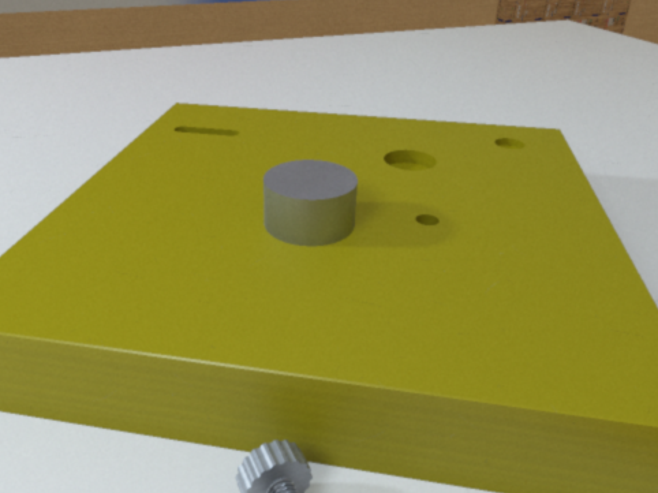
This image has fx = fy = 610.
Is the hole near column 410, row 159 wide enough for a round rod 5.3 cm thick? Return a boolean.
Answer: False
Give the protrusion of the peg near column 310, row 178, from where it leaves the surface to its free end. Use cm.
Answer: 1.9
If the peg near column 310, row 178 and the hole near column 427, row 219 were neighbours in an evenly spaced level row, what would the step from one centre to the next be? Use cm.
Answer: 4.6
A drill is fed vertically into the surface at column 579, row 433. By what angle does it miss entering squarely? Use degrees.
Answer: 90
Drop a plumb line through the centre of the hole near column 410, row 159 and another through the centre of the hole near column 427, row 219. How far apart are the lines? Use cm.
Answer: 6.0
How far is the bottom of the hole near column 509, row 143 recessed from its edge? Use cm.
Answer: 0.4
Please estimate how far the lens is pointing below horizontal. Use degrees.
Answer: 31
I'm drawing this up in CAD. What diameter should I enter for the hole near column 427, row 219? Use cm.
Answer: 0.9
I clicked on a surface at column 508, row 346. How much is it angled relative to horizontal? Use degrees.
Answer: 0
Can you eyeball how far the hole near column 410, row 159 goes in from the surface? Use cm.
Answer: 0.7
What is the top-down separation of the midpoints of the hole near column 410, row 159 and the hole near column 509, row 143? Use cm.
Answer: 5.9
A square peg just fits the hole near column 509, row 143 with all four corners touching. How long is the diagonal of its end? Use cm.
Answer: 1.5
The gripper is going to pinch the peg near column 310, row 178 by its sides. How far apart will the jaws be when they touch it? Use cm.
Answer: 3.5
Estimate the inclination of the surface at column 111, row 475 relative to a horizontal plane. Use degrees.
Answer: 0
